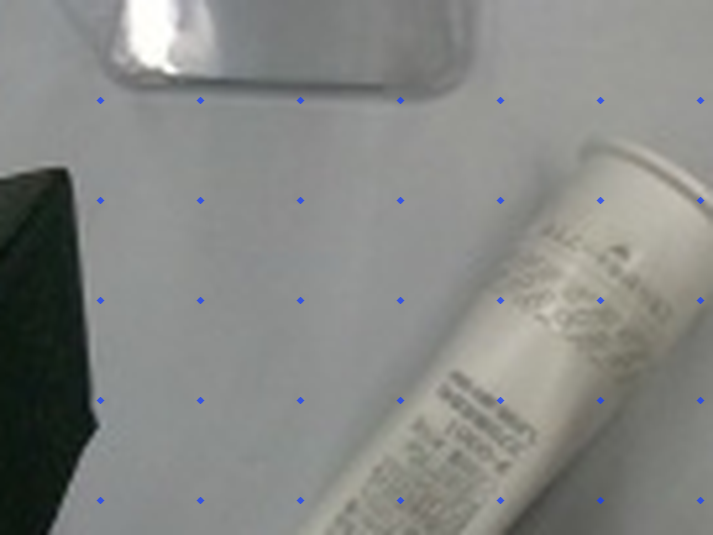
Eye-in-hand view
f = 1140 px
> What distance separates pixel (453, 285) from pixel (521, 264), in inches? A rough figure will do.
1 inch.
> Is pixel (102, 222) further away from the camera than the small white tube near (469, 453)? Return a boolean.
True
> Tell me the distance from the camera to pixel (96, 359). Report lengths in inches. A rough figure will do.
7 inches.
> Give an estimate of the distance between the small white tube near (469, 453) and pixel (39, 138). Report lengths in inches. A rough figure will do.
4 inches.
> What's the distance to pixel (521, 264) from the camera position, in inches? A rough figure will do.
6 inches.
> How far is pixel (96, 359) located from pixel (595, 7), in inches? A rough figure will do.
4 inches.
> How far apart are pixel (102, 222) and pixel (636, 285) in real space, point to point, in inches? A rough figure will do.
3 inches.
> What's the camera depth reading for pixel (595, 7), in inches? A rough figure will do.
7 inches.
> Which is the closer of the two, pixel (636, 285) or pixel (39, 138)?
Pixel (636, 285).
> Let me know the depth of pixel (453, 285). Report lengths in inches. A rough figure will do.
7 inches.
